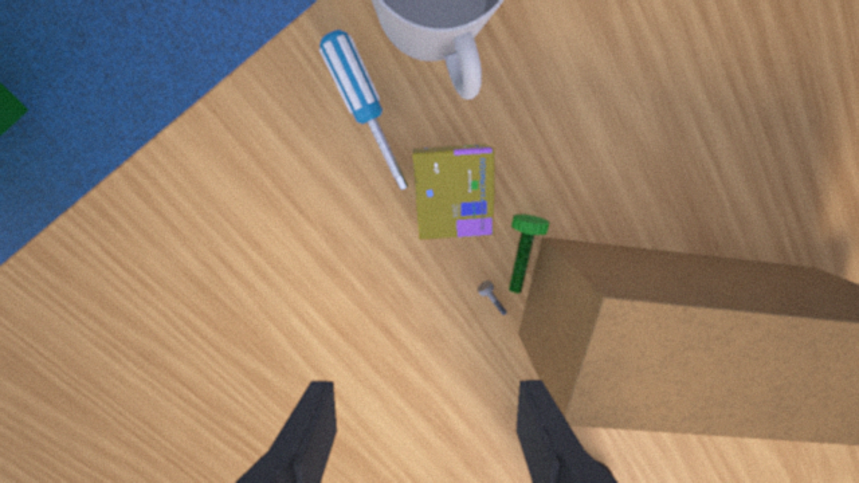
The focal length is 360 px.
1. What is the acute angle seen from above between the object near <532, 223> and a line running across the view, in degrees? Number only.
83
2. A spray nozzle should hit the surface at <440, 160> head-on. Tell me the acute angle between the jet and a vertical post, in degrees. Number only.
1
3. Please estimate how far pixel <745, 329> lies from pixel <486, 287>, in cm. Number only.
16.9
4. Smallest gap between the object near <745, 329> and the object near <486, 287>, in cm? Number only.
1.7
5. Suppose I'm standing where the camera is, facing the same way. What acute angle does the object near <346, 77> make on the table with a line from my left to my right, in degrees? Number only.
66
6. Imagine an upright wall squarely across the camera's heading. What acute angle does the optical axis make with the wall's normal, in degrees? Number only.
70
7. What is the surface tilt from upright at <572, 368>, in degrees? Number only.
1
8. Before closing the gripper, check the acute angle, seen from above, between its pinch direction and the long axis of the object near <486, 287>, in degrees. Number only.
53
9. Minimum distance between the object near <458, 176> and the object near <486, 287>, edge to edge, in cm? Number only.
5.3
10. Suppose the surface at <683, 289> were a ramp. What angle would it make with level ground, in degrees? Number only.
90
